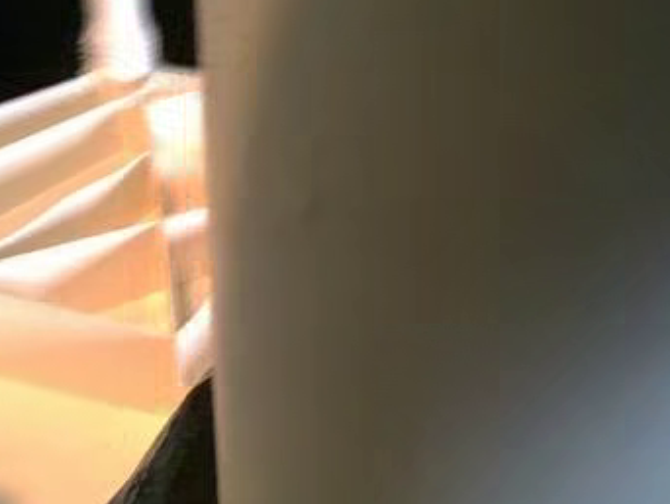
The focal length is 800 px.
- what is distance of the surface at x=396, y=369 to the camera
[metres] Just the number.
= 0.058
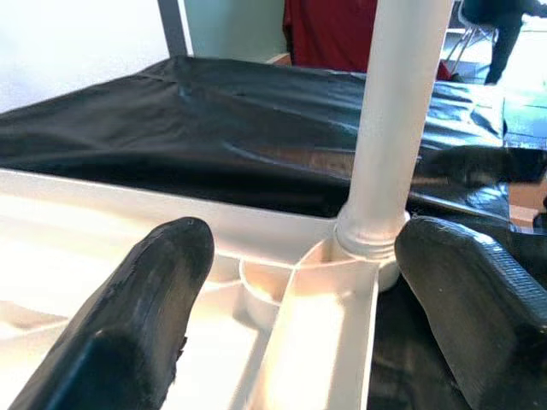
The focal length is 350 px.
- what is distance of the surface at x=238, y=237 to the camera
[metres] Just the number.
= 0.275
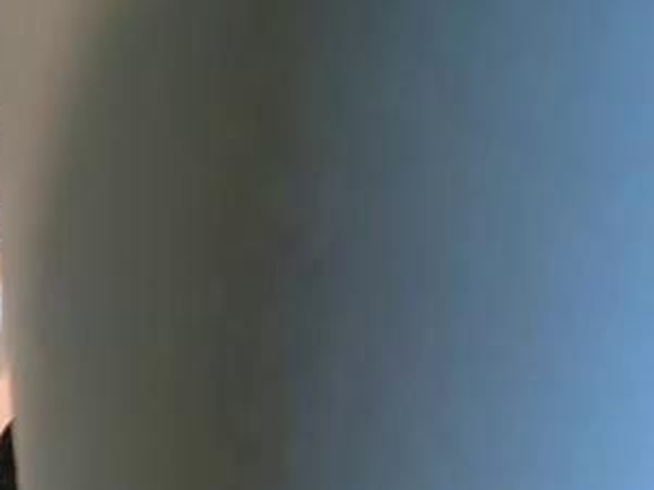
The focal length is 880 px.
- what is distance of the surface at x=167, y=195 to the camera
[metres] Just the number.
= 0.053
